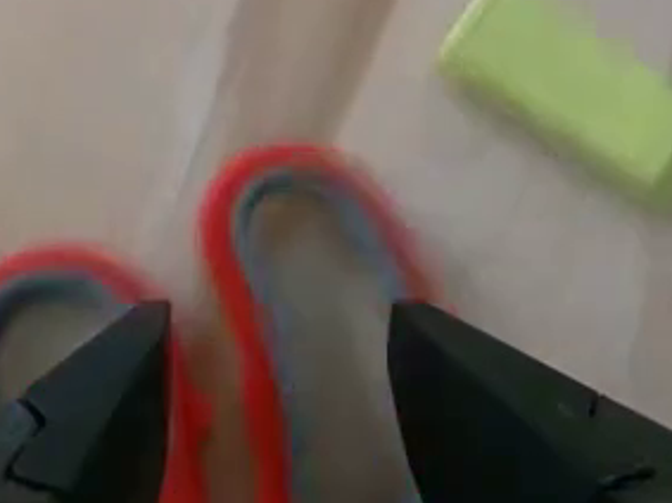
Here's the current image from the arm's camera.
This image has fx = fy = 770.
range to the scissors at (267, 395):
12.3 cm
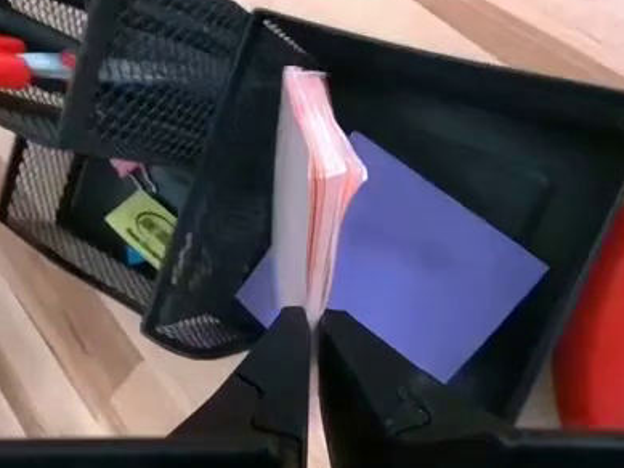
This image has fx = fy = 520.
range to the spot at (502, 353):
16.3 cm
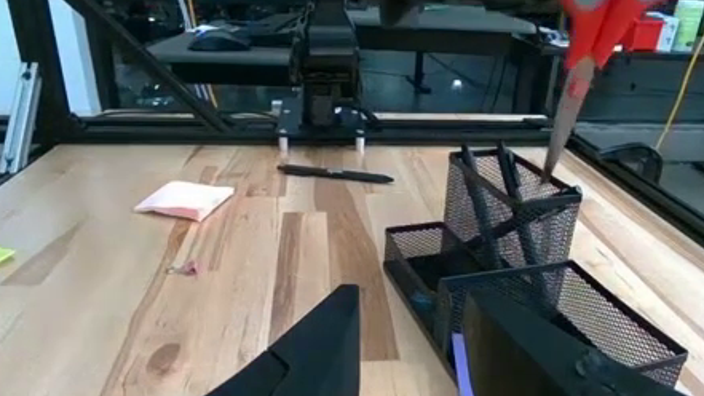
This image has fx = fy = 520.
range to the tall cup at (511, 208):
35.1 cm
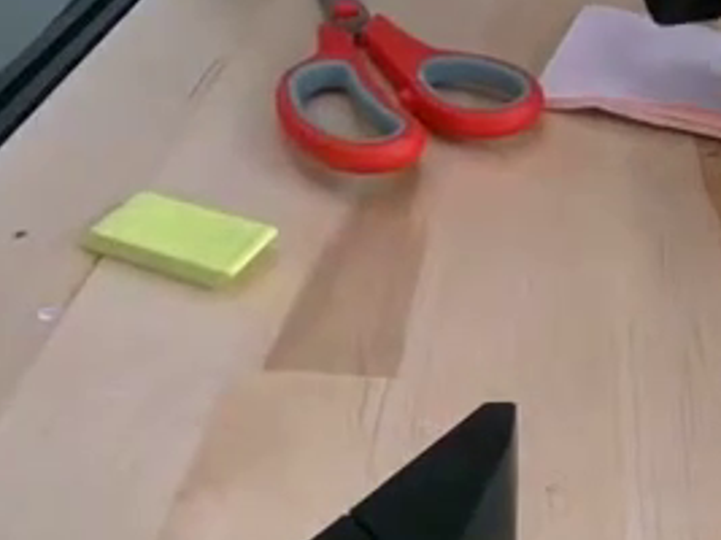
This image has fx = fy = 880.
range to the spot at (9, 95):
32.2 cm
